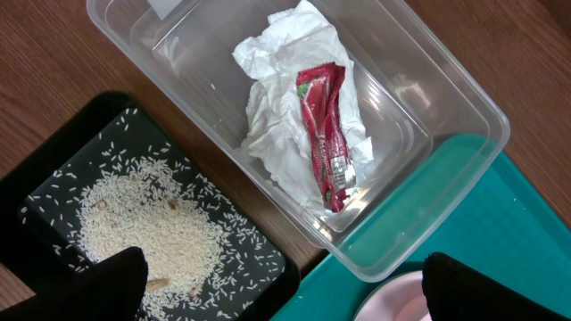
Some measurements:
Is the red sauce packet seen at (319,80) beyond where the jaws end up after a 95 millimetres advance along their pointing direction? Yep.
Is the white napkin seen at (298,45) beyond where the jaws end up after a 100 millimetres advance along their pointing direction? Yep.
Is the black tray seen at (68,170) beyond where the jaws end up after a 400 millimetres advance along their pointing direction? Nope.
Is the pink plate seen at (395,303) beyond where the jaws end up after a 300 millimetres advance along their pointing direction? Nope.
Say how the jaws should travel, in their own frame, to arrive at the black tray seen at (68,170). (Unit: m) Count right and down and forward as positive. [-0.227, 0.068, 0.192]
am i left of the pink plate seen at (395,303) Yep.
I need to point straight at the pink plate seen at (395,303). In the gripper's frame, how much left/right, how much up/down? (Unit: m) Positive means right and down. [0.126, 0.222]
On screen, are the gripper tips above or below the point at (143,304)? Above.
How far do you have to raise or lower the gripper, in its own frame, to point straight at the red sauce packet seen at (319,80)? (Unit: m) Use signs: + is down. -0.020
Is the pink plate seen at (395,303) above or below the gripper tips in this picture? Below.
